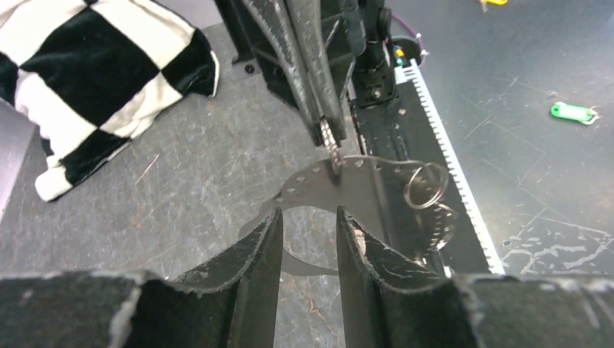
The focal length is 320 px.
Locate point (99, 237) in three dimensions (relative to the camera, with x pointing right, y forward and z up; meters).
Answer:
(-0.357, 0.545, -0.108)

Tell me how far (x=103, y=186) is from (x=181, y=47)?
0.306 meters

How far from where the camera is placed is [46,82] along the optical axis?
0.530 m

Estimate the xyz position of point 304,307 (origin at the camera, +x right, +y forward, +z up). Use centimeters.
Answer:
(-0.4, 41.6, -17.6)

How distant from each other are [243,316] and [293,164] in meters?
0.461

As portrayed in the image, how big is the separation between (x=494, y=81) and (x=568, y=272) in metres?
0.300

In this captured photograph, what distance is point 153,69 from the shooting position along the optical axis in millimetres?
596

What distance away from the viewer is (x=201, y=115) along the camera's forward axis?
624 mm

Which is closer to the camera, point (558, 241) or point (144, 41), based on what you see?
point (558, 241)

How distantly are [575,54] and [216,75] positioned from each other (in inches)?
24.69

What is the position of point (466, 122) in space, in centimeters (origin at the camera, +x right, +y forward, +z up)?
(24.7, 48.3, 7.9)

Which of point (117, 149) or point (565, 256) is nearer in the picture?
point (565, 256)

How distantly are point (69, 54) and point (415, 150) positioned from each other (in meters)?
0.586

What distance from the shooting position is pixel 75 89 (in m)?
0.543

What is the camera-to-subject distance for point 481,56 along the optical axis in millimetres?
534

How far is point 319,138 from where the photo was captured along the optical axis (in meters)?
0.121

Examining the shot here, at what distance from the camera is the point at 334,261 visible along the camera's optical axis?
1.427 feet

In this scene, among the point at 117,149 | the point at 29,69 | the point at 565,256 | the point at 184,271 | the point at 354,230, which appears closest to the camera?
the point at 354,230

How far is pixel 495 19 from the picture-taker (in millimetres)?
565

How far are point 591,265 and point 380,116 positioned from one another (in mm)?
335

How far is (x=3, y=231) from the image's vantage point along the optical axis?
602 mm

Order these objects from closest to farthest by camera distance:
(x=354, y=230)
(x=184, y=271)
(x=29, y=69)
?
1. (x=354, y=230)
2. (x=184, y=271)
3. (x=29, y=69)

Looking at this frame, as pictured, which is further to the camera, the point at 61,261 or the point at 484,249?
the point at 61,261
